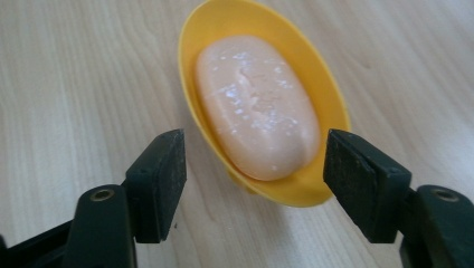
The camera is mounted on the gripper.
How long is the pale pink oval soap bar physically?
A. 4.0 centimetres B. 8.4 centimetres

B. 8.4 centimetres

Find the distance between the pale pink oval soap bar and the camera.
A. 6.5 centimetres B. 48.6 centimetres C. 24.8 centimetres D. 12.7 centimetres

D. 12.7 centimetres

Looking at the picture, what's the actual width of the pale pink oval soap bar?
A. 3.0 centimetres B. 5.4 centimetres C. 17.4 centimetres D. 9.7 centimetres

B. 5.4 centimetres

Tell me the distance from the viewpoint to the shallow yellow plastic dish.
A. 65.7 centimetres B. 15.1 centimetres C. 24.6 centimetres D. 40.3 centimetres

B. 15.1 centimetres

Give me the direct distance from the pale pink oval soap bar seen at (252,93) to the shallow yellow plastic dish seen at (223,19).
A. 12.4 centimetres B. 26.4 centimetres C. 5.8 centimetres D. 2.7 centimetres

C. 5.8 centimetres

